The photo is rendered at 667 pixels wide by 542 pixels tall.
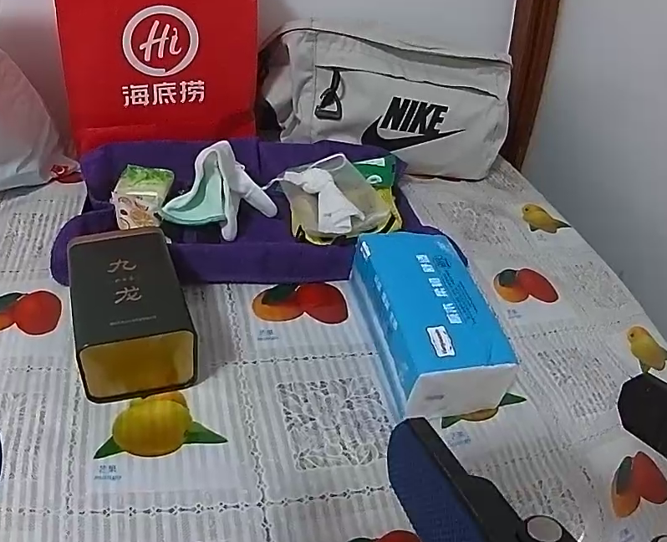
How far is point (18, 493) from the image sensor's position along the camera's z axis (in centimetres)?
25.5

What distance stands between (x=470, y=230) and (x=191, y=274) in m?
0.329

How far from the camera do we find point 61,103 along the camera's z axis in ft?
1.890

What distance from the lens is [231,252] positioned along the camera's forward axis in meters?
0.431

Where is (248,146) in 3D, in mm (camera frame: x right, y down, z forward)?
(-95, -145, 582)

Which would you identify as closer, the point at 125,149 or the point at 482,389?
the point at 482,389

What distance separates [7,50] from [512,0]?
31.47 inches

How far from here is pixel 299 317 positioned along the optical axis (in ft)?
1.421

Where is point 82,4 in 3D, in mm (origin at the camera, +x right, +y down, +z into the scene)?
(-250, -292, 450)

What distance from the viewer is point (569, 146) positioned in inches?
31.37

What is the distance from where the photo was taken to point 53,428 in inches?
11.88

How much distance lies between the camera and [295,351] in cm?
40.3

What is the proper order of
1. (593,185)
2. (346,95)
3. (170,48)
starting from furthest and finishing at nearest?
(593,185) > (346,95) > (170,48)

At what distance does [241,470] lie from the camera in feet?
1.020

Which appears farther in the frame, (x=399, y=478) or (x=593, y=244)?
(x=593, y=244)

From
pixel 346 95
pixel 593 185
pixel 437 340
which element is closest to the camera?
pixel 437 340

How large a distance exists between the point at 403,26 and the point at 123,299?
62.6cm

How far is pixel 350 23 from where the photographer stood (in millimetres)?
593

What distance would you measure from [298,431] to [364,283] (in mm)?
144

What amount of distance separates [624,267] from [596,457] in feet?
1.494

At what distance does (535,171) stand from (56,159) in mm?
787

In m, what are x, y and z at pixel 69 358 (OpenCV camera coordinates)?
(-0.198, 0.068, 0.351)
